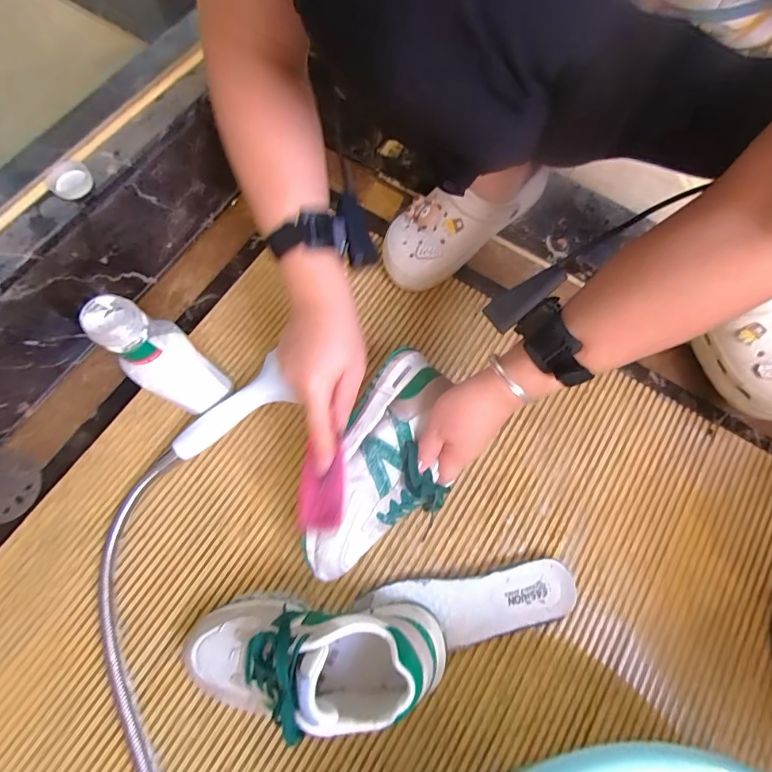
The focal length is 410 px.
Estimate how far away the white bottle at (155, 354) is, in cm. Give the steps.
Edge pixels: (95, 296), (210, 407)
Physical span ≈ 16.0 cm
Span in the image = √((210 - 95)² + (407 - 296)²) = 160 px
Depth = focal length × physical span / span in the image = 410 × 16.0 / 160 = 41.0 cm
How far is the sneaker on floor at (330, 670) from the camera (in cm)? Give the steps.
Edge pixels: (183, 653), (445, 670)
Physical span ≈ 23.6 cm
Span in the image = √((445 - 183)² + (670 - 653)²) = 263 px
Depth = focal length × physical span / span in the image = 410 × 23.6 / 263 = 36.8 cm
